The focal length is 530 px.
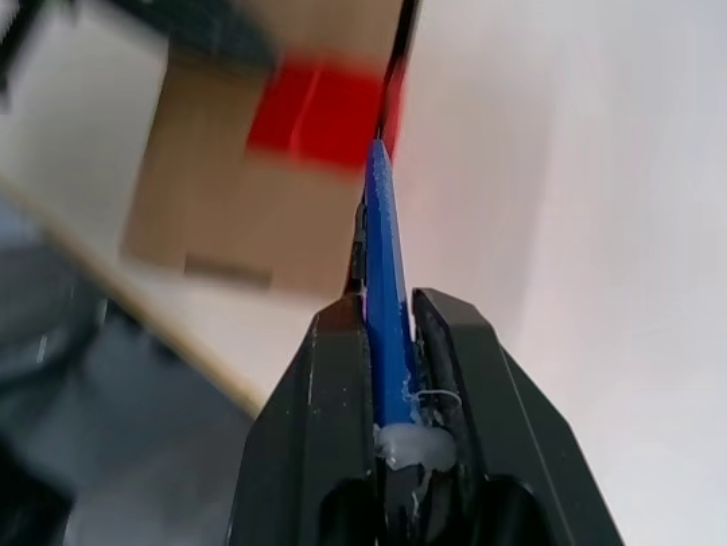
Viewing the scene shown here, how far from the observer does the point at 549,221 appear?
0.26 m

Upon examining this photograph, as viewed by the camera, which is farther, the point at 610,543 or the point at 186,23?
the point at 186,23

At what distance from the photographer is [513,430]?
2.39 inches

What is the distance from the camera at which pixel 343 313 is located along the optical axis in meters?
0.08

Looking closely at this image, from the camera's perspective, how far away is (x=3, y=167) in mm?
267

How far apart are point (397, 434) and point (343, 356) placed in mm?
12

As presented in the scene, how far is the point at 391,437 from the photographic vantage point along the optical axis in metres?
0.06

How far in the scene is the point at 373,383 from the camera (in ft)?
0.23

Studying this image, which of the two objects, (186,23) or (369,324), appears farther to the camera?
(186,23)

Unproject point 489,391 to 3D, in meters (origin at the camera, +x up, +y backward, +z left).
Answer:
(-0.014, -0.065, -0.015)

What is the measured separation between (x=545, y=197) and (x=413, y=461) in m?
0.23

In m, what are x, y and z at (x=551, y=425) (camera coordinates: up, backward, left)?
(-0.018, -0.063, -0.022)

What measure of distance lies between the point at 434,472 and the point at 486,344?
19 millimetres

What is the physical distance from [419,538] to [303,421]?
0.02 metres

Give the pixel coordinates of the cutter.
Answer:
[385,246]

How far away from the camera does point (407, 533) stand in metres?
0.06

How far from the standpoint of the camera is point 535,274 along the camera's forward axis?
0.26 m

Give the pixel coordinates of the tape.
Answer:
[319, 112]
